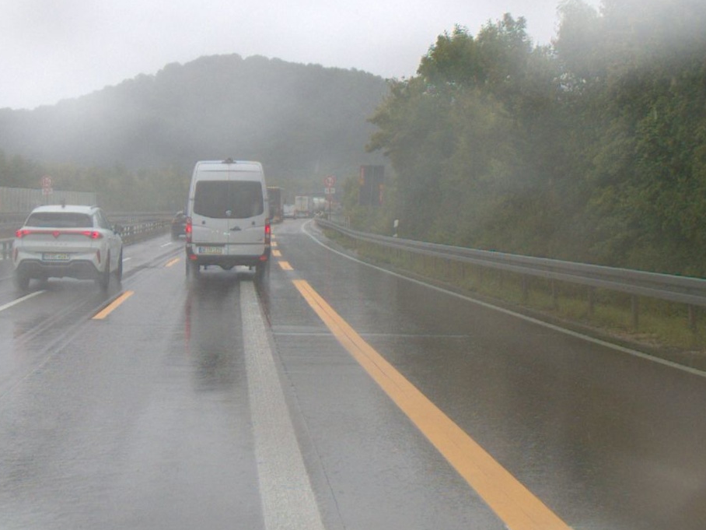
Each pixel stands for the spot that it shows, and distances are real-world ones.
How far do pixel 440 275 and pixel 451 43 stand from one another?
2994cm

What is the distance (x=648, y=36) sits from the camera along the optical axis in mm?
26305

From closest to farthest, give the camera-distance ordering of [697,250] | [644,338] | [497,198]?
[644,338] < [697,250] < [497,198]

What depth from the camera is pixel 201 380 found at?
2791 centimetres

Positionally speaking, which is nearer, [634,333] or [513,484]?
[513,484]

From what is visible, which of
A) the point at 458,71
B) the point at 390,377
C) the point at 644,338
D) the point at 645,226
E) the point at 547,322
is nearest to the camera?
the point at 390,377

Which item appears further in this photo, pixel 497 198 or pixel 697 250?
pixel 497 198

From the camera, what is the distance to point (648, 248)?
1082 inches

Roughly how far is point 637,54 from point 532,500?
70.6ft

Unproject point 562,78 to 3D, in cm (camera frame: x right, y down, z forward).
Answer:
(567, -485, 3451)

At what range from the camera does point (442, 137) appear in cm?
5782

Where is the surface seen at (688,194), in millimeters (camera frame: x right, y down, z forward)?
(6551, -1326, 25217)

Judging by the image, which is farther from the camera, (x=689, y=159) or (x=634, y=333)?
(x=689, y=159)

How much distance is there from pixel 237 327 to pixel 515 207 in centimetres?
1487

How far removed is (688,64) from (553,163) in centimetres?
1020

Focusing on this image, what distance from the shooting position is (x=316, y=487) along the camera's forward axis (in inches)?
286

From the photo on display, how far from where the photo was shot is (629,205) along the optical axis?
93.5ft

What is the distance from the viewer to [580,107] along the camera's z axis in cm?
3348

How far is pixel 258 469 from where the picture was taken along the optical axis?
7.72 metres

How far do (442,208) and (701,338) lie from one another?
3750 cm

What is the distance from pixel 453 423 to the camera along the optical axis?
9.55 metres

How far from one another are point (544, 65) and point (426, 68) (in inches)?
965

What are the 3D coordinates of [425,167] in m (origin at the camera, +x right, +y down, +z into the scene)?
(3.49, -4.51, 61.21)
